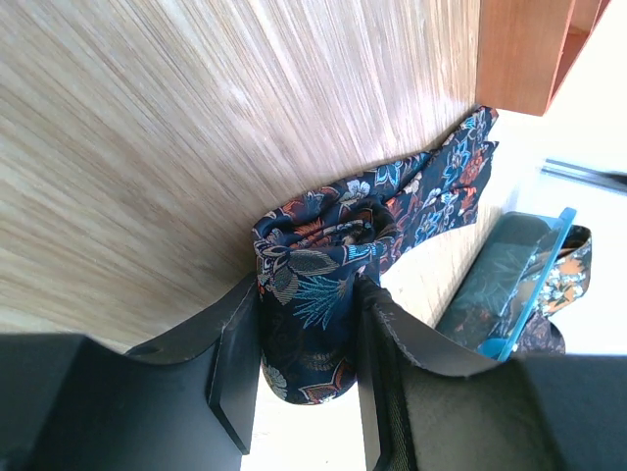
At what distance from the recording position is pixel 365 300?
11.3 centimetres

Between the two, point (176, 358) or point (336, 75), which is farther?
point (336, 75)

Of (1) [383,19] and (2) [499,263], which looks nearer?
(1) [383,19]

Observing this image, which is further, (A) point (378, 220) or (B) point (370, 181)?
(B) point (370, 181)

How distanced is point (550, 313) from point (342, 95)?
517 millimetres

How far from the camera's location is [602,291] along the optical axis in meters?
0.644

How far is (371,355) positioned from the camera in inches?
3.86

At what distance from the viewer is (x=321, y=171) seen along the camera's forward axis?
0.161 m

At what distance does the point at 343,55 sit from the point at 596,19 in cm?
24.9

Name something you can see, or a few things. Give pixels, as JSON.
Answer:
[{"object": "tie", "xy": [313, 244]}]

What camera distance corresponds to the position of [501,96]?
264mm

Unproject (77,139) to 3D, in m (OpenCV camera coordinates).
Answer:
(-0.052, -0.021, 0.084)

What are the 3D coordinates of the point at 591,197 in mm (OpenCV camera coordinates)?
(525, -71, 722)

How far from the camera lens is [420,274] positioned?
34.0 cm

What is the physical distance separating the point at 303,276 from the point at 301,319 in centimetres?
1.4

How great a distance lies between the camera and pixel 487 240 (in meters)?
0.526

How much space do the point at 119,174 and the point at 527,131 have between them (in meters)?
0.512

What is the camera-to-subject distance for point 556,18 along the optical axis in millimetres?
207
